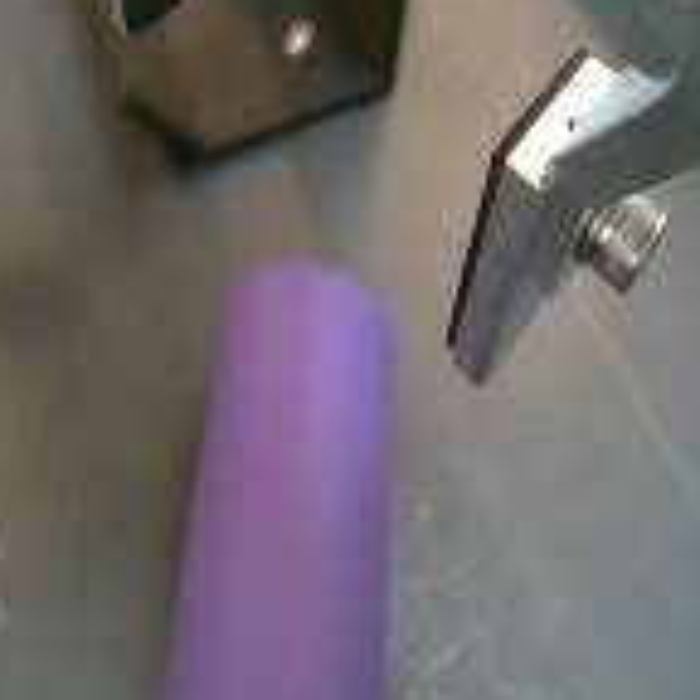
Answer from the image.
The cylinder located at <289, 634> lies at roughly 15.8cm from the camera.
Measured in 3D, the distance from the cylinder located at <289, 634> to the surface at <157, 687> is 5.7cm.
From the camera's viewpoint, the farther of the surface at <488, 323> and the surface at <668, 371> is the surface at <668, 371>.
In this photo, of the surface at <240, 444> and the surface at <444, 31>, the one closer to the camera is the surface at <240, 444>.
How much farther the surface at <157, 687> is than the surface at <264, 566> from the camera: 3.2cm.
